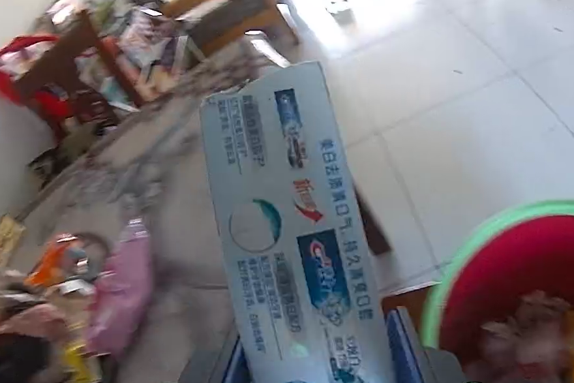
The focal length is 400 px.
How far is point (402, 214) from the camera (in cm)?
121.1
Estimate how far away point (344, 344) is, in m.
0.096
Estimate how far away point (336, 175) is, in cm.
10.1
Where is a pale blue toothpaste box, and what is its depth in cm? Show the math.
Pixel: (301, 278)
Edges: (239, 331), (380, 301)
Span in the image = sqrt((380 - 239)^2 + (331 - 301)^2) = 144 px
Physical span: about 3.6 cm
Distance = focal length * physical span / span in the image = 400 * 3.6 / 144 = 10.0 cm
